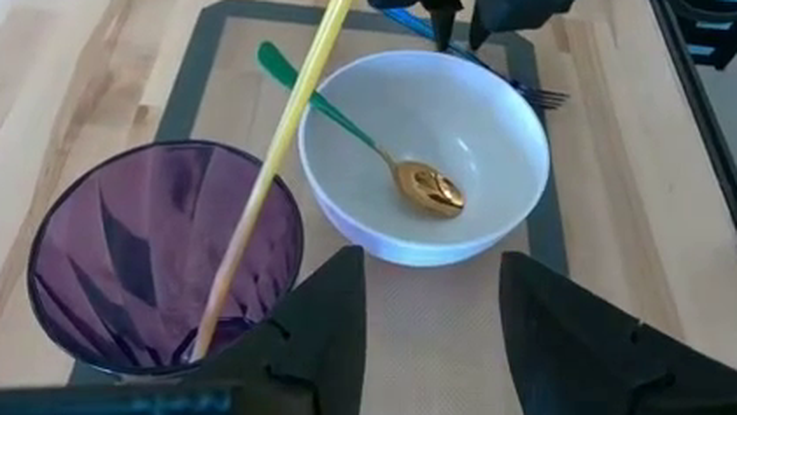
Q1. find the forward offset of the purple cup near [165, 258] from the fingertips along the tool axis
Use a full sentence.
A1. The gripper's remaining advance to be level with the purple cup near [165, 258] is 14.7 cm.

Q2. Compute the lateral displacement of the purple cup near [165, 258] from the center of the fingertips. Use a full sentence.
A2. Taken left-right from the claw, the purple cup near [165, 258] is located 11.9 cm to the left.

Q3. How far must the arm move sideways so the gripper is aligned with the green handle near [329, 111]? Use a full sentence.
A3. The lateral move that lines the hand up with the green handle near [329, 111] is 5.0 cm to the left.

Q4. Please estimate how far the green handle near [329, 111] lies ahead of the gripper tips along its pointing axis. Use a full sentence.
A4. The fingertips would come level with the green handle near [329, 111] after a forward move of 27.0 cm.

